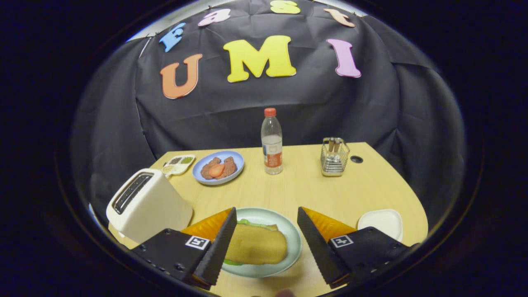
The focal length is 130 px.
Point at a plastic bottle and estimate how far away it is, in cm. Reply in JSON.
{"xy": [270, 130], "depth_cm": 37.4}
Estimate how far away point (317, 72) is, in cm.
54.2
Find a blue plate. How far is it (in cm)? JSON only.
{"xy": [222, 155], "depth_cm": 57.0}
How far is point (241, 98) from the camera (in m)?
0.649
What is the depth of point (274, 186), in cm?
39.2
